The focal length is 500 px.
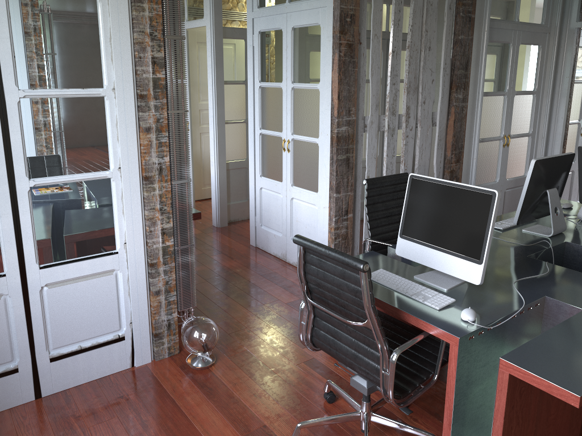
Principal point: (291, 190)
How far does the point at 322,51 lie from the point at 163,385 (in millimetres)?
2568

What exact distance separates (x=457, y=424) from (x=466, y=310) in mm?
443

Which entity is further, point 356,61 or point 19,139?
point 356,61

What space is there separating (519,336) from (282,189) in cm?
268

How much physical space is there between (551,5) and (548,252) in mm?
3019

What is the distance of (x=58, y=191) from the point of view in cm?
256

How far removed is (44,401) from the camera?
266cm

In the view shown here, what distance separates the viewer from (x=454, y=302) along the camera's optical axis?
2171 mm

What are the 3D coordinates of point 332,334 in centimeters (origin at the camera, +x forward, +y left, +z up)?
(223, -18, -64)

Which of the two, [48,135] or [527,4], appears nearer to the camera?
[48,135]

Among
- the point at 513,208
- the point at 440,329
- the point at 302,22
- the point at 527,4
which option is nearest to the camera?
the point at 440,329

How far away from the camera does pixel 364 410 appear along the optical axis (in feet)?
7.59

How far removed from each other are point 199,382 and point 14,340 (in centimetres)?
99

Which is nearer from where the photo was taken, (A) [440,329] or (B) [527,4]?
(A) [440,329]

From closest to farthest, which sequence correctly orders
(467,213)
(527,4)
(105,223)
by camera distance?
(467,213)
(105,223)
(527,4)

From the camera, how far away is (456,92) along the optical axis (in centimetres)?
411

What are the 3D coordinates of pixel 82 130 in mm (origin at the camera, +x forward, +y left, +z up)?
(2572, 1067, 302)

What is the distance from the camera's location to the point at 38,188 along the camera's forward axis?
8.20 ft

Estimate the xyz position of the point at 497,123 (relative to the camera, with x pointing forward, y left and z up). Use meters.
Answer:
(4.65, -1.91, 0.61)

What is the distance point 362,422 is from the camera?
2.33 meters

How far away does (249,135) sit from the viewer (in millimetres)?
4843

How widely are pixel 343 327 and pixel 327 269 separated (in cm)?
29

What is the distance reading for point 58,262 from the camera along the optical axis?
262cm
